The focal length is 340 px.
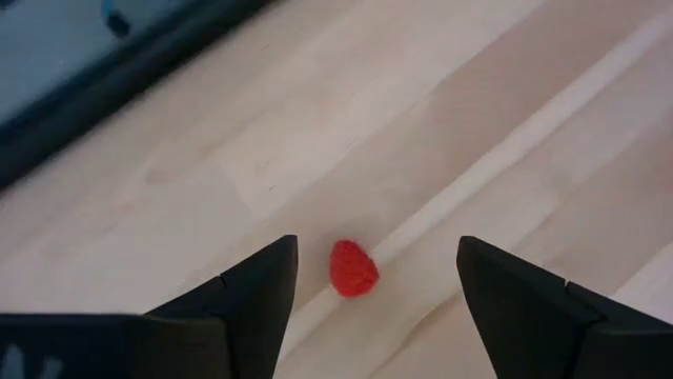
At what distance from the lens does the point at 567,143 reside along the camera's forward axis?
183mm

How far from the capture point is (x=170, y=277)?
16.6 centimetres

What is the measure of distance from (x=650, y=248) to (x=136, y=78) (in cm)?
28.4

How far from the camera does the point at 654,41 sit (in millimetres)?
195

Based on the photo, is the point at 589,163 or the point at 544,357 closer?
the point at 544,357

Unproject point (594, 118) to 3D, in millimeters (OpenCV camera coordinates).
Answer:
(141, -41, 186)

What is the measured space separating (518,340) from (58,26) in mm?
239

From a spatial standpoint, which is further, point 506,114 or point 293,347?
point 506,114

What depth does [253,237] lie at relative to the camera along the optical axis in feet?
0.559

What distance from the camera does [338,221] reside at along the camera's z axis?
0.173m

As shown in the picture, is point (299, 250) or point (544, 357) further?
point (299, 250)

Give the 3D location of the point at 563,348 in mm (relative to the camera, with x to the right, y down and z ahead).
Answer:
(41, 29, 62)

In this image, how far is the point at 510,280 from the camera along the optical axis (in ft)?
0.251

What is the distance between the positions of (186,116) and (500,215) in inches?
6.79

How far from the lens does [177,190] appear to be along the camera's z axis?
17.4cm

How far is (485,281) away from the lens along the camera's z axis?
0.087 meters

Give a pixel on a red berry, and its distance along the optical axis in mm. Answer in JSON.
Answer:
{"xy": [353, 267], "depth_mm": 161}

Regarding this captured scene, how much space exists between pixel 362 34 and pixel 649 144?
168 mm
